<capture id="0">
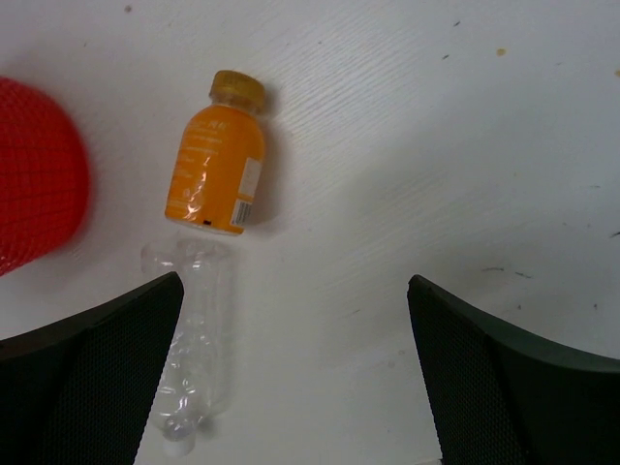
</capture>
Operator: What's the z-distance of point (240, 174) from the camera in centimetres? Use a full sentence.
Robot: From the viewpoint of this photo, point (240, 174) is 27.2 cm away.
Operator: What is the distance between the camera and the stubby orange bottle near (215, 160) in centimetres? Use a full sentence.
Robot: Along the camera's viewing axis, the stubby orange bottle near (215, 160) is 26.4 cm out.
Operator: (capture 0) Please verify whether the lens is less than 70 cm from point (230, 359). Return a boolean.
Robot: True
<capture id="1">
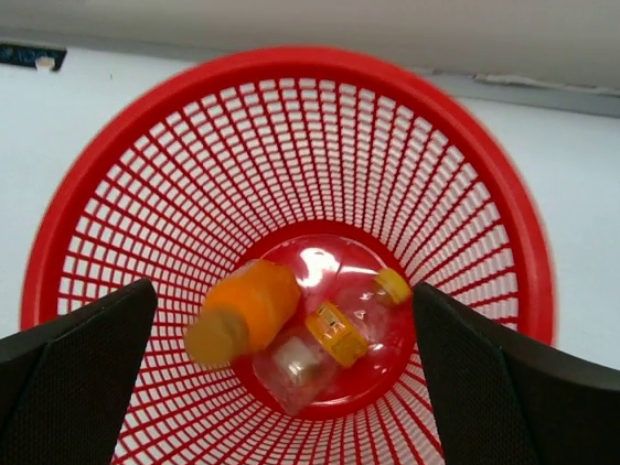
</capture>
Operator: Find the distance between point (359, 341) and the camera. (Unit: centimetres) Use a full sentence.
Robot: The distance between the lens and point (359, 341) is 34.7 cm.
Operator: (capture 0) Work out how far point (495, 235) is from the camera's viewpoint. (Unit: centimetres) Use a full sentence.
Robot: The distance from the camera to point (495, 235) comes out to 28.6 cm.
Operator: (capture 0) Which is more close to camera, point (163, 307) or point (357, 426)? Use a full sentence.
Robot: Looking at point (163, 307) and point (357, 426), what sits nearer the lens is point (163, 307).
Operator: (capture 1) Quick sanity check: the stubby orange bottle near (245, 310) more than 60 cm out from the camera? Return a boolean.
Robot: False
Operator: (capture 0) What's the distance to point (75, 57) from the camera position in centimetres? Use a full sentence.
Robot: Relative to the camera, point (75, 57) sits at a depth of 34.6 cm.
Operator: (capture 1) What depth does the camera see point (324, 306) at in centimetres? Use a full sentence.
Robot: From where the picture was taken, point (324, 306) is about 36.1 cm away.
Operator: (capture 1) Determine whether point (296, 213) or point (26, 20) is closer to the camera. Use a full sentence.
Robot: Between point (26, 20) and point (296, 213), the nearer to the camera turns out to be point (296, 213).
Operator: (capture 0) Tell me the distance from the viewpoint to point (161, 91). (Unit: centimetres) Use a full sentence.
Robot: The camera is separated from point (161, 91) by 33.1 cm.
